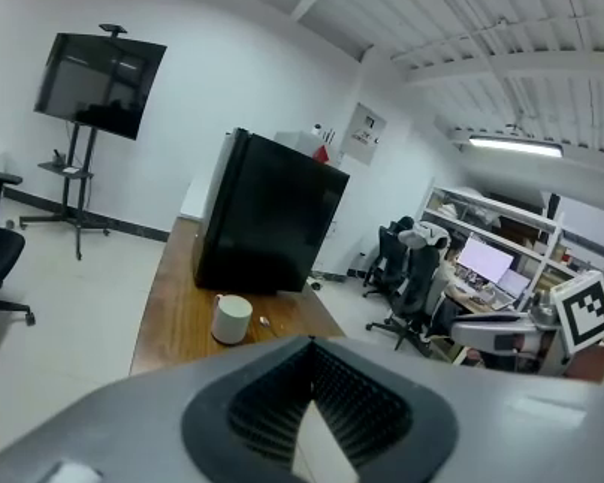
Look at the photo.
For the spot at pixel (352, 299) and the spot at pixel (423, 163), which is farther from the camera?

The spot at pixel (423, 163).

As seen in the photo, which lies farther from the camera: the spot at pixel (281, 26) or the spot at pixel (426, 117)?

The spot at pixel (426, 117).

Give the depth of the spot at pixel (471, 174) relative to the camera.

378cm.

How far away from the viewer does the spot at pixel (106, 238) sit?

177cm.

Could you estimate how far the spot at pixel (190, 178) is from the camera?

207cm.

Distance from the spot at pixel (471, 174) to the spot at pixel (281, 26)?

423cm.

